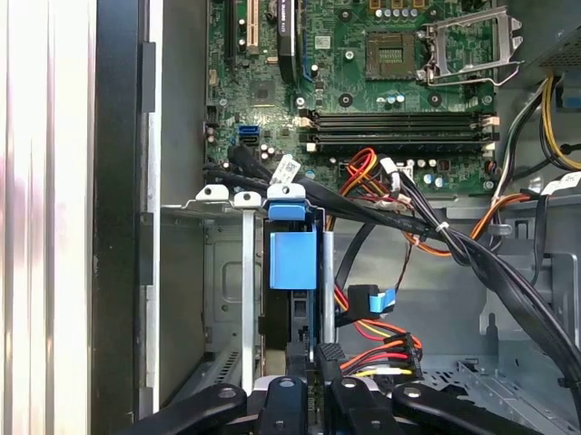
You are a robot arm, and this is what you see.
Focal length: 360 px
distance from camera to the motherboard near x=363, y=91: 31 cm
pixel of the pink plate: no pink plate in view
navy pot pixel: navy pot not visible
the point at x=398, y=241 camera depth: 32 cm
3D distance between the point at x=132, y=31 and the point at x=113, y=212: 8 cm
